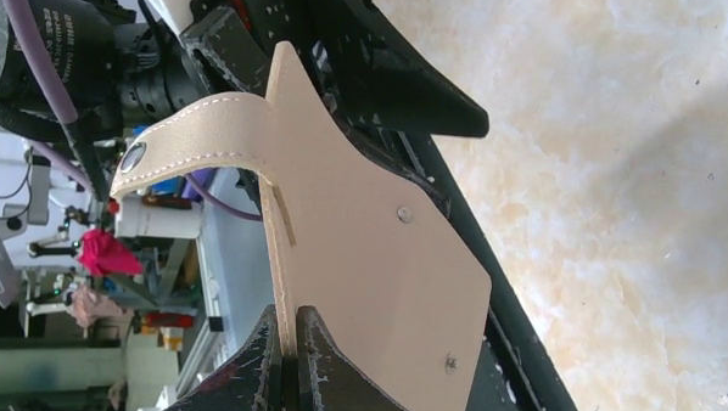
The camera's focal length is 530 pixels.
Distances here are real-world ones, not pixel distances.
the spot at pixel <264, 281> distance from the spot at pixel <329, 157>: 58.0 cm
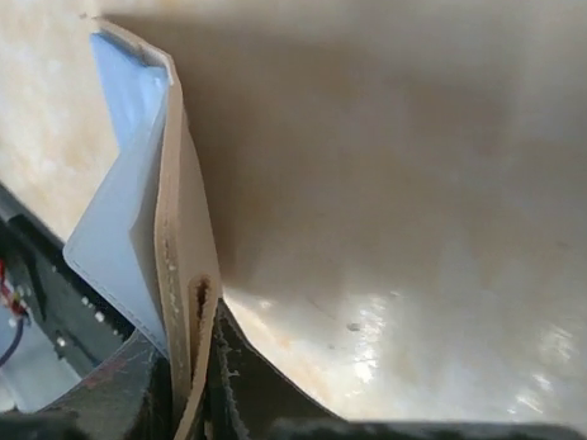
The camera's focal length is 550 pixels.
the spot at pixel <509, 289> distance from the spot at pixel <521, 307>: 0.4 cm
